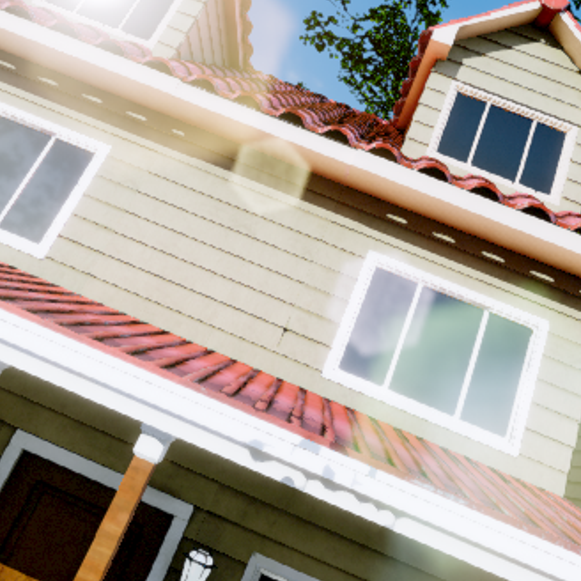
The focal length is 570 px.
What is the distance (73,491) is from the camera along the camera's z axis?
17.5 feet

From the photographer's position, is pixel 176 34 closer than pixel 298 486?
No

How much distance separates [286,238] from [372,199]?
1055mm

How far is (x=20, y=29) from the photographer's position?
5910 mm

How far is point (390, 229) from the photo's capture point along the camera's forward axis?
19.7 ft

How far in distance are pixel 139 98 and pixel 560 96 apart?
495 cm

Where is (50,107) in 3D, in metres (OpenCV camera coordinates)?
(-2.65, -2.06, 6.23)

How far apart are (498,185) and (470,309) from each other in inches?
58.1

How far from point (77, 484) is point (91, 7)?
5302 millimetres

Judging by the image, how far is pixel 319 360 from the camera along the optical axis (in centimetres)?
564

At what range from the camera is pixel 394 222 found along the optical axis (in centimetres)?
601

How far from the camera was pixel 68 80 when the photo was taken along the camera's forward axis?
633cm

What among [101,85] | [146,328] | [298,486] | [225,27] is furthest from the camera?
[225,27]

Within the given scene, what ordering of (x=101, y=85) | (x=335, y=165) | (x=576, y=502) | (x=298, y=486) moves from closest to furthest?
(x=298, y=486) → (x=335, y=165) → (x=101, y=85) → (x=576, y=502)

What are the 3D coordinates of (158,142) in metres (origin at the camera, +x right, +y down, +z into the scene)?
(-1.44, -1.65, 6.17)

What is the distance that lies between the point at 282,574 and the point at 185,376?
99.7 inches

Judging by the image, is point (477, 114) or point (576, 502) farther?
point (576, 502)

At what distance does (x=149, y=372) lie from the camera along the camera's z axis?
3.56 meters

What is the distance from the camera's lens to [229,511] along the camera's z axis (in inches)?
208

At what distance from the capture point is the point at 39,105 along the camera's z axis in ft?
20.5

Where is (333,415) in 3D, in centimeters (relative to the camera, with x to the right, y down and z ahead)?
(37, 98, 471)

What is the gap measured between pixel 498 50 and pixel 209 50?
3762mm

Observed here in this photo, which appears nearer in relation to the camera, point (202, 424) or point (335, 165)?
point (202, 424)
